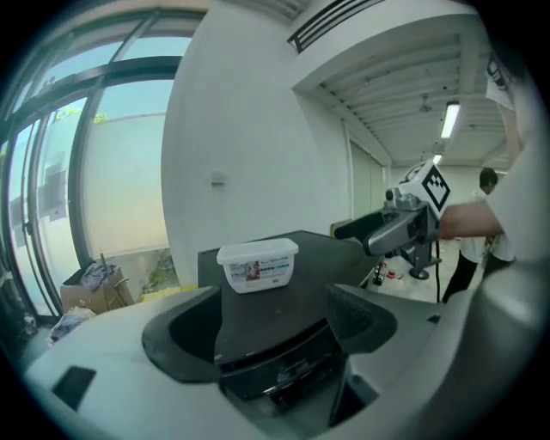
Point (241, 241) is at a depth of 38.7 inches.
In terms of distance to the camera, between point (314, 131) and the white lidded box at pixel (258, 265) the larger belongs to point (314, 131).
Judging by eye, point (224, 302) is 9.3 inches from the camera.
The estimated depth of point (289, 105) from the camera is 42.0 inches.
As the crow flies, the white lidded box at pixel (258, 265) to point (273, 120) is 50.0 inches.
The distance from the camera to point (273, 120) is 39.5 inches.
Seen from the camera, point (201, 129) lies at a depth of 28.2 inches.
The camera's distance to point (235, 129) comes out to 33.1 inches.
